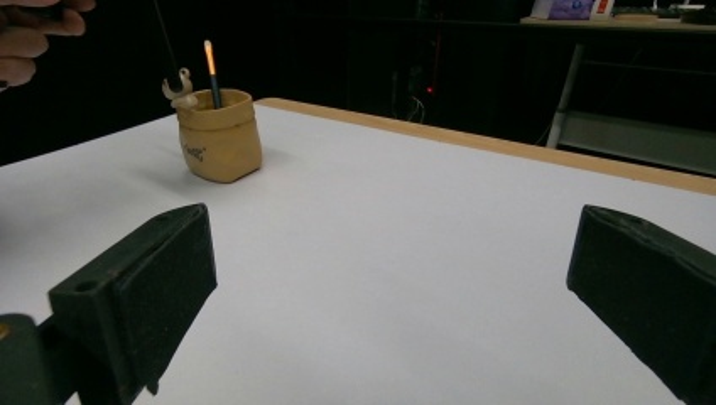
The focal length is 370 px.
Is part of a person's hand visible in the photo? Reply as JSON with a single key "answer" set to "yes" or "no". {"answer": "yes"}
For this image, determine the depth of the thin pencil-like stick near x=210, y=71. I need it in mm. About 372 millimetres
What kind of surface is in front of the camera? It is a smooth white tabletop with a light wood-coloured edge.
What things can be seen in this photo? A tan pot-like container with a thin dark stick in it, a pale hook-shaped object, part of a hand, two dark gripper jaws, a table and some shelves behind it.
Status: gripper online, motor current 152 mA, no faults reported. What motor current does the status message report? 152 mA
